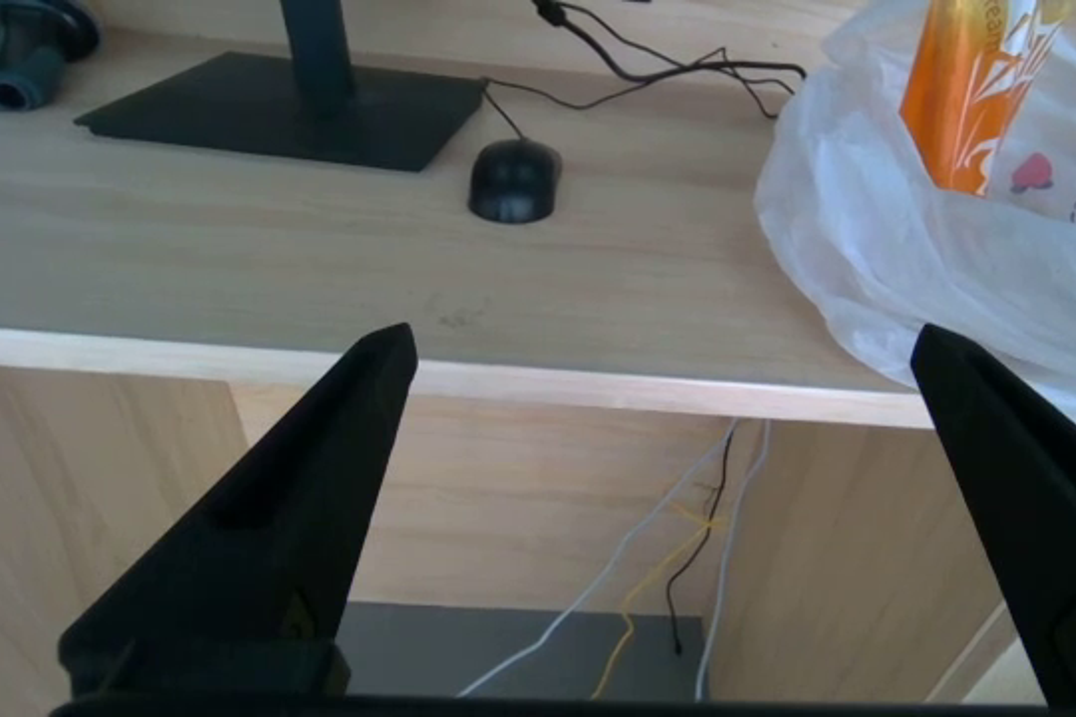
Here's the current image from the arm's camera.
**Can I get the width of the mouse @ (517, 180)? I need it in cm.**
4.9 centimetres

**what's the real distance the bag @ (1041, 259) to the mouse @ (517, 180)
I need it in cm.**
I'd say 26.3 centimetres.

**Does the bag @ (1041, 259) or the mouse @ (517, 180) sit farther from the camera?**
The mouse, by depth.

